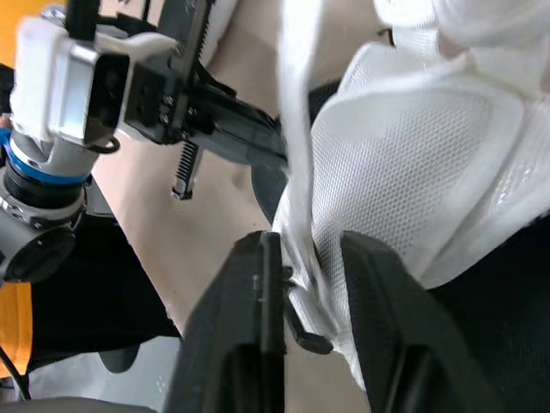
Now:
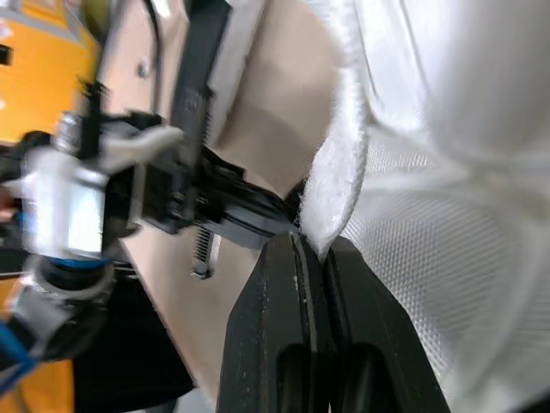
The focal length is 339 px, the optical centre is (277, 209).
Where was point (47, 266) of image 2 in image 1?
[12, 178]
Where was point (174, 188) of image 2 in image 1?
[166, 90]
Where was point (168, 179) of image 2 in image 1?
[161, 80]
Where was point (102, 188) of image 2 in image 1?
[92, 65]
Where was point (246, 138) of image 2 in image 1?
[237, 65]
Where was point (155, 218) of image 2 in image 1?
[141, 122]
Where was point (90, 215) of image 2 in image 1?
[76, 92]
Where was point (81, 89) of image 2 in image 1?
out of view
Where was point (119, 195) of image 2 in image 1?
[107, 81]
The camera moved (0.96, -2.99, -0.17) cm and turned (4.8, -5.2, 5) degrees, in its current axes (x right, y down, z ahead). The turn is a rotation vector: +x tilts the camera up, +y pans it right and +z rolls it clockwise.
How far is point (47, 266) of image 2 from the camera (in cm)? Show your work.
Same point in image 1: (12, 178)
Lens distortion: small
Without the rotation = (12, 178) rotated by (-4.8, 5.2, -5) degrees = (58, 228)
Shift in y = 228 - 266 = -38 px
Pixels from centre = 228 - 209 = 19 px
Depth = (focal length × move down - pixels from centre × move ahead) / shift = (339 × (-2.99) - 19 × (-0.17)) / (-38) = (-1013.61 - (-3.23)) / (-38) = -1010.38 / (-38) = 26.6 cm
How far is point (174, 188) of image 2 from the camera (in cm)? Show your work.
Same point in image 1: (166, 90)
Lens distortion: small
Without the rotation = (166, 90) rotated by (-4.8, 5.2, -5) degrees = (193, 132)
Shift in y = 132 - 188 = -56 px
Pixels from centre = 132 - 209 = -77 px
Depth = (focal length × move down - pixels from centre × move ahead) / shift = (339 × (-2.99) - (-77) × (-0.17)) / (-56) = (-1013.61 - 13.09) / (-56) = -1026.7 / (-56) = 18.3 cm
